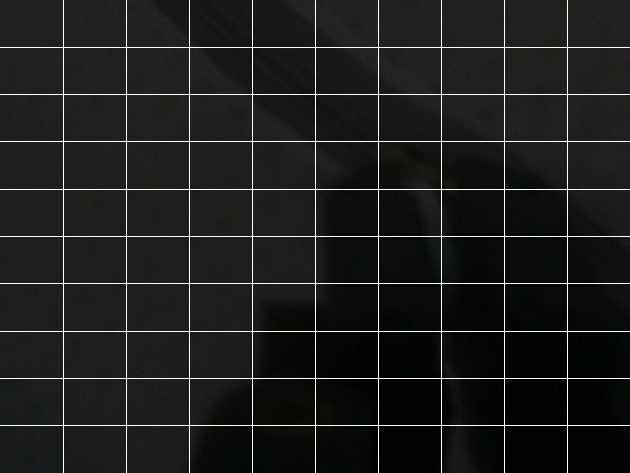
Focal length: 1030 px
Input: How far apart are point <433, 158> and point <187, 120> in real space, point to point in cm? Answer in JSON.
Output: {"answer_cm": 4.3}
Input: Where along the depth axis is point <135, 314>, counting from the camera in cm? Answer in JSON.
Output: {"answer_cm": 17.4}
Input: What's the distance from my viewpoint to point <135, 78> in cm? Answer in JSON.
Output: {"answer_cm": 17.8}
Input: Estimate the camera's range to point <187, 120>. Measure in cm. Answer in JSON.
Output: {"answer_cm": 17.4}
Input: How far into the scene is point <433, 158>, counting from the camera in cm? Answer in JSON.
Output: {"answer_cm": 16.0}
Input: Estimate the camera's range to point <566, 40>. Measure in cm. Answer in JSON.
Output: {"answer_cm": 15.8}
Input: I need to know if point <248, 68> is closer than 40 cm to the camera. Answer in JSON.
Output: {"answer": true}
